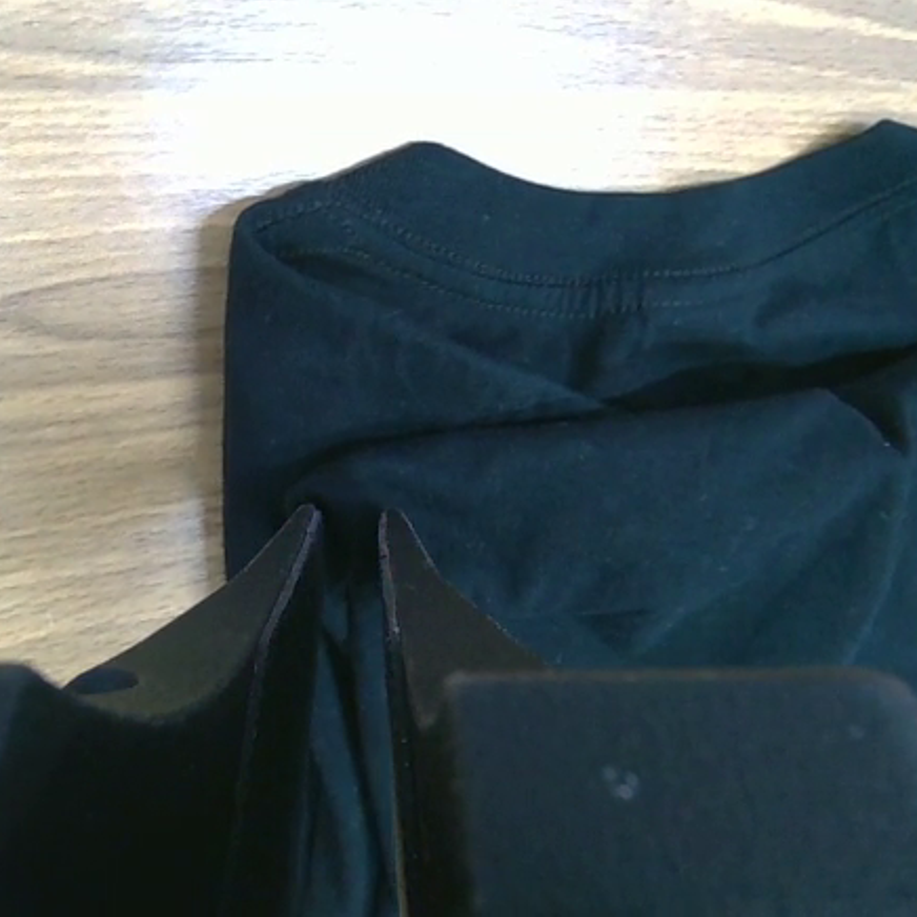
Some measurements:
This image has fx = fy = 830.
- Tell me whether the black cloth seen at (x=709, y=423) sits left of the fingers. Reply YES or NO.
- NO.
